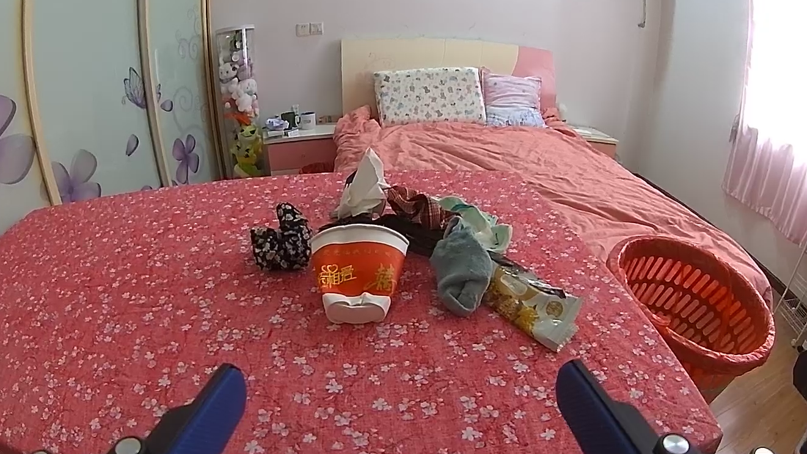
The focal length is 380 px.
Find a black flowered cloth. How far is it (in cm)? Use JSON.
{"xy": [284, 248], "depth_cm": 38.0}
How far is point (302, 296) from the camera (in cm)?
36.0
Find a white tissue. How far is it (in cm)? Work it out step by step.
Location: (362, 195)
Edges: (350, 182), (385, 197)
Apparent size = sqrt((385 - 350)**2 + (197 - 182)**2) = 38 px
Actual size ~ 4.3 cm
Depth = focal length * actual size / apparent size = 380 * 4.3 / 38 = 43.0 cm
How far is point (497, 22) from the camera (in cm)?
213.2
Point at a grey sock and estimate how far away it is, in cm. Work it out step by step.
Location: (460, 261)
Edges: (437, 288), (486, 252)
Apparent size = sqrt((486 - 437)**2 + (288 - 252)**2) = 61 px
Actual size ~ 5.7 cm
Depth = focal length * actual size / apparent size = 380 * 5.7 / 61 = 35.5 cm
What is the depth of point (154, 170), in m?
1.46
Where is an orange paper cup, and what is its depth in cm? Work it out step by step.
Location: (355, 261)
Edges: (359, 224), (359, 322)
Apparent size = 322 - 224 = 98 px
Actual size ~ 9.1 cm
Depth = focal length * actual size / apparent size = 380 * 9.1 / 98 = 35.3 cm
